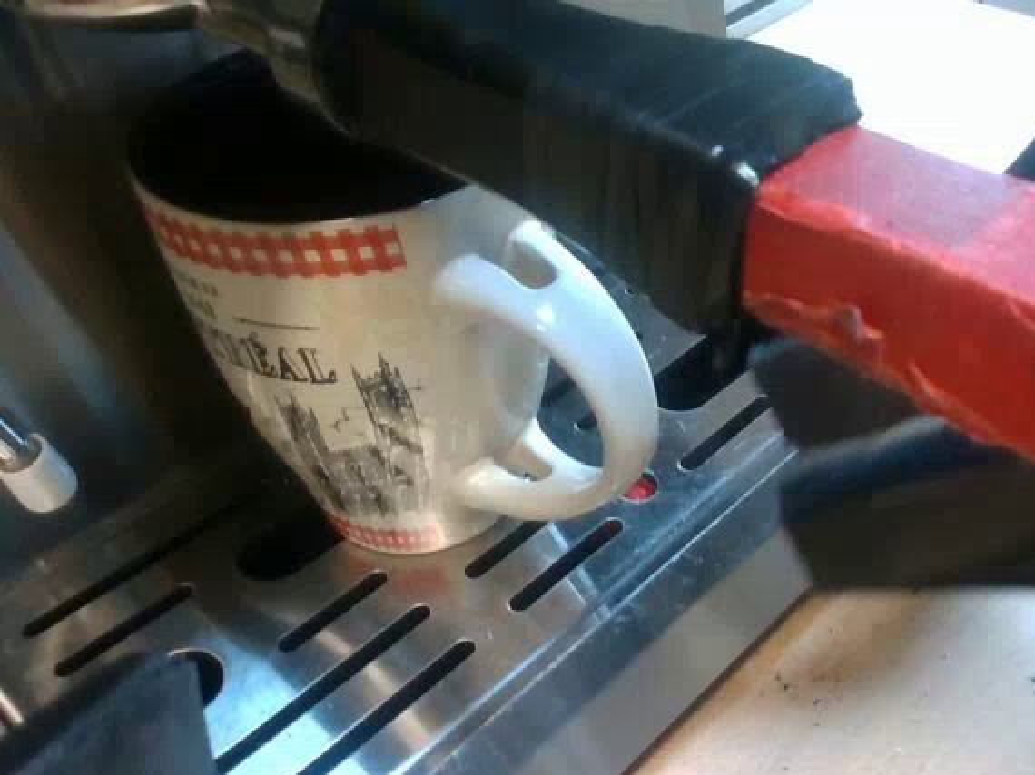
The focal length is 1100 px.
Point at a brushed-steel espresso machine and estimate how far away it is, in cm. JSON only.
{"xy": [425, 706], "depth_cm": 23.0}
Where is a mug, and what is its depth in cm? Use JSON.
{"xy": [382, 307], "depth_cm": 19.9}
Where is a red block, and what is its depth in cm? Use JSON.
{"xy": [990, 294], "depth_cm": 9.9}
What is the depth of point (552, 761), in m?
0.232
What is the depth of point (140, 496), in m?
0.278
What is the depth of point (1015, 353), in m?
0.099
